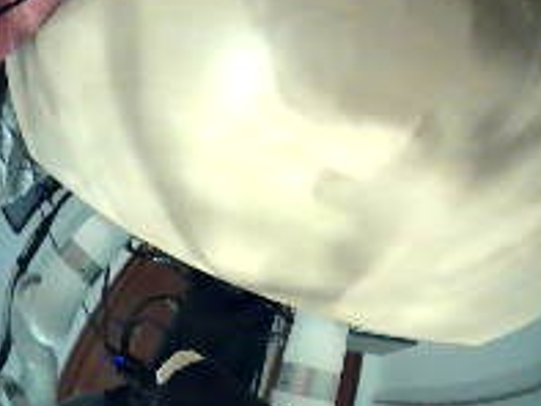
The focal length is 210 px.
So how far away from us is the spot at (218, 185) in this picture? Use cm. A rough figure will do. Spell it out.
Answer: sixteen centimetres
how far away is the spot at (410, 72) from the camera in this shot
Use cm. A rough figure will do. Spell it out.
Answer: six centimetres
Is the spot at (333, 314) farther from the camera than the spot at (119, 171), or is it the other way around?
Answer: the spot at (333, 314)
What is the true 3D distance from the spot at (361, 182) to the spot at (341, 292)? Use cm. A rough figure will do. Spell it out.
Answer: fifteen centimetres
